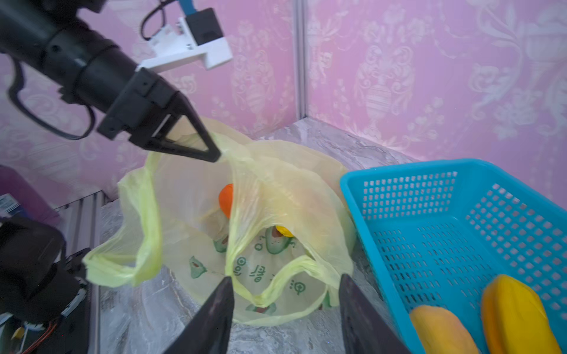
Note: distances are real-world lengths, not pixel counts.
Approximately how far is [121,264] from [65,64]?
16.6 cm

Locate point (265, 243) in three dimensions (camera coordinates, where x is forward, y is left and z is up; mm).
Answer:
(374, 38, -126)

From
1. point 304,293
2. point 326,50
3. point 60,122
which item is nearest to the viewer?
point 304,293

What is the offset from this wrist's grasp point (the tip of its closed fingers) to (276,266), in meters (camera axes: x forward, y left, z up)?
(0.245, 0.013, -0.100)

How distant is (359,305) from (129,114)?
213 mm

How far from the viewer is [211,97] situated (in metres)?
0.629

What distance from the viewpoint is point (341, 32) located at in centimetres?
60.2

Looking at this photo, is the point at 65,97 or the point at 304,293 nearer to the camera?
the point at 65,97

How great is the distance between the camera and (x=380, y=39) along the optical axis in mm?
522

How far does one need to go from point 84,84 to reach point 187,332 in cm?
21.5

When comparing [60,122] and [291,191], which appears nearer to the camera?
[291,191]

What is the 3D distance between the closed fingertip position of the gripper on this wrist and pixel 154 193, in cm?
16.1

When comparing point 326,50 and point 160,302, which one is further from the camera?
point 326,50

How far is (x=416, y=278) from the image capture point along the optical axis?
30.4cm

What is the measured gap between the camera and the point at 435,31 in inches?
16.86

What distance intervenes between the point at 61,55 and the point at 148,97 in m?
0.068

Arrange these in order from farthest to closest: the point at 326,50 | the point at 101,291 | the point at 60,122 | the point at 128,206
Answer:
the point at 326,50
the point at 60,122
the point at 101,291
the point at 128,206

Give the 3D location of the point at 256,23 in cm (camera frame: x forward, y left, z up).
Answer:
(62.0, 8.9, 43.7)

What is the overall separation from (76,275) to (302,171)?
17.31 inches

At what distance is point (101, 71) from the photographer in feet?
0.569

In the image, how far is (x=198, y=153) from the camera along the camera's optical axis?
9.30 inches

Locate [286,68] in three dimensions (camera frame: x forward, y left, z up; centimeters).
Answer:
(74.8, -0.6, 36.7)

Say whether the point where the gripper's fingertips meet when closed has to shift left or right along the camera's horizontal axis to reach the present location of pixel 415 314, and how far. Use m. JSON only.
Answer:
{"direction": "right", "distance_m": 0.155}

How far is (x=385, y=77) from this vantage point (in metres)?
0.548

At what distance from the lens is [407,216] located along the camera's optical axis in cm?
38.3

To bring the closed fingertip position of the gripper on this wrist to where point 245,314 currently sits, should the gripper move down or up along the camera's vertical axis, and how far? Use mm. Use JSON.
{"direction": "down", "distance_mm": 112}

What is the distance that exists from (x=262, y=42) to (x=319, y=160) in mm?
516
